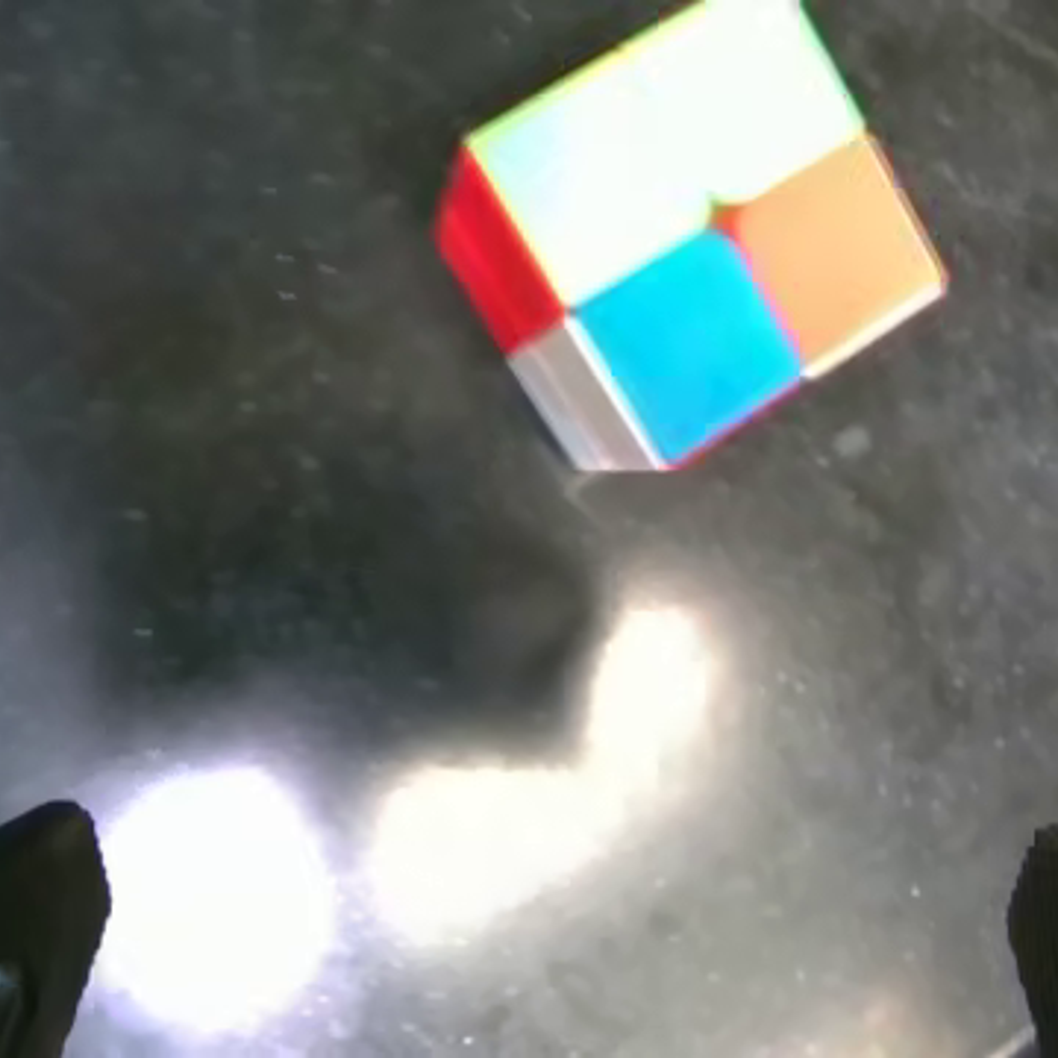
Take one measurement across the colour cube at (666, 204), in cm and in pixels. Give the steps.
Physical span ≈ 4.9 cm
Edge pixels: (584, 67), (781, 398)
Apparent span = √((781 − 584)² + (398 − 67)²) = 385 px
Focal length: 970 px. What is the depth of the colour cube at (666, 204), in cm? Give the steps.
Depth = focal length × physical span / apparent span = 970 × 4.9 / 385 = 12.3 cm
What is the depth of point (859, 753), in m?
0.186
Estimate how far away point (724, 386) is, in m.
0.128
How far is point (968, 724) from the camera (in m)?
0.191
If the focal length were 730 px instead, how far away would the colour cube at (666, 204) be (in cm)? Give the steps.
Depth = focal length × physical span / apparent span = 730 × 4.9 / 385 = 9.3 cm
